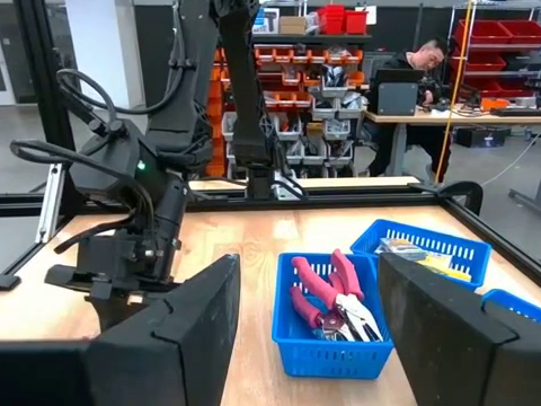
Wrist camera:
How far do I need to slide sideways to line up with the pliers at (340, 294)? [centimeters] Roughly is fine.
5 to the right
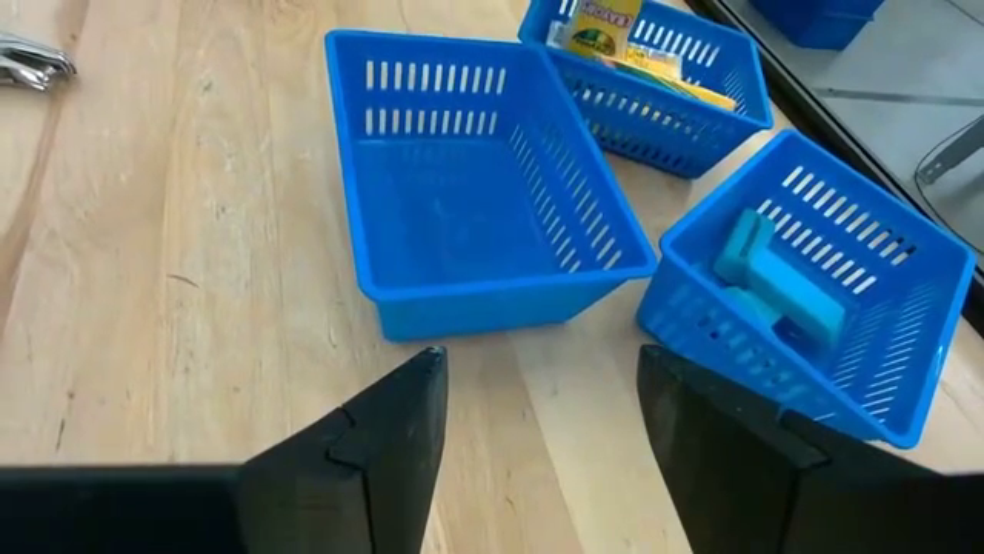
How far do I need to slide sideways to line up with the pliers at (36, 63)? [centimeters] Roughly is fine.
25 to the left
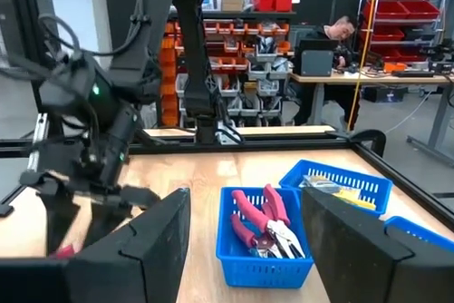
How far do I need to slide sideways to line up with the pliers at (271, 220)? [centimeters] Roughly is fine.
5 to the right
